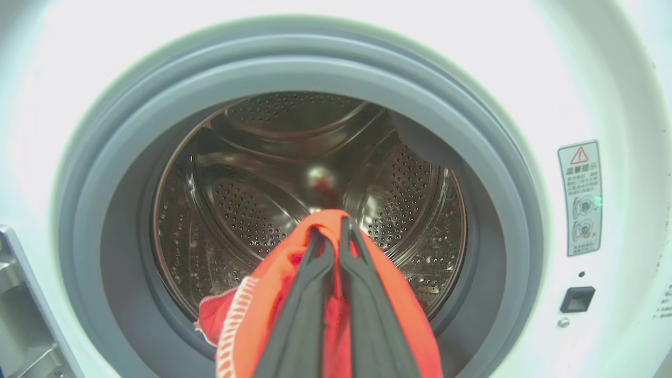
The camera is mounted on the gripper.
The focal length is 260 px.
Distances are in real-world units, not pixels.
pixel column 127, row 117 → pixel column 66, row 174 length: 2 inches
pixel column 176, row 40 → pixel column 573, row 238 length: 11 inches
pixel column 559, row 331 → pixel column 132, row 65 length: 13 inches
